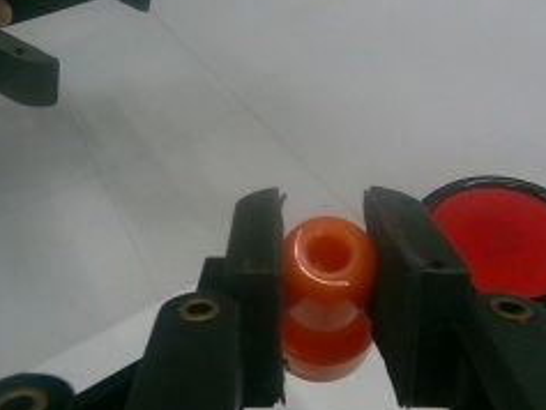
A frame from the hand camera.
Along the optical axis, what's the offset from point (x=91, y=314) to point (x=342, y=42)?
About 12.9cm.
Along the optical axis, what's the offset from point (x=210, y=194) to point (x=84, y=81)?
About 9.8cm.
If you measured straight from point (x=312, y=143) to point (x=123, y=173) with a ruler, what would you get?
About 10.3cm.
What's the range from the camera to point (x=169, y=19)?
About 40.0cm.
